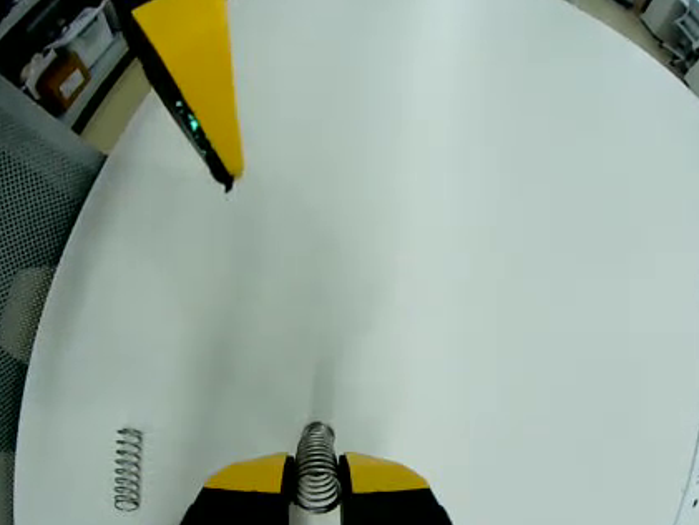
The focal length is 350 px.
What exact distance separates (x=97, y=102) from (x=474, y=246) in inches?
68.24

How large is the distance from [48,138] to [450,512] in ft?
1.23

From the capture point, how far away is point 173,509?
0.15 m

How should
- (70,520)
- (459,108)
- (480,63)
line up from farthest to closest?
(480,63), (459,108), (70,520)

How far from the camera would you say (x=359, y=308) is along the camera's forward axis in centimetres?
19.5

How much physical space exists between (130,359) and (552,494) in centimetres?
28.3

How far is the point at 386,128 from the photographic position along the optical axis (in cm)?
24.0

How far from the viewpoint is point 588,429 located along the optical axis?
176mm

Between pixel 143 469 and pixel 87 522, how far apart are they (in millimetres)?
75

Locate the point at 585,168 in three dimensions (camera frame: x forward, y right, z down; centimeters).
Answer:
(24.6, 20.5, -8.5)

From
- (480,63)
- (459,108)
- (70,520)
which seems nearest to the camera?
(70,520)

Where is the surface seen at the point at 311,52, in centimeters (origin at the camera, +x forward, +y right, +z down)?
(26.7, -2.9, -18.6)

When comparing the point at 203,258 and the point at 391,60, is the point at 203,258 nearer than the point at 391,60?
Yes

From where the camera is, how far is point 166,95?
67 millimetres

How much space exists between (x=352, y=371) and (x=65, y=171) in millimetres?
262

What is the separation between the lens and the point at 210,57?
0.06m

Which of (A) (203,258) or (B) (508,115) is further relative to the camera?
(B) (508,115)

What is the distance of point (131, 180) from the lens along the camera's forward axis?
0.711 ft

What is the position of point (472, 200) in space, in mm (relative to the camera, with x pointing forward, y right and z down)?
(224, 83, -43)

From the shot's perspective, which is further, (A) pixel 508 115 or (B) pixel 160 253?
(A) pixel 508 115

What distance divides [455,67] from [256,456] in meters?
0.34

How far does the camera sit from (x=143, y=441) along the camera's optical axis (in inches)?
6.28

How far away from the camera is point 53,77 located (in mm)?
871
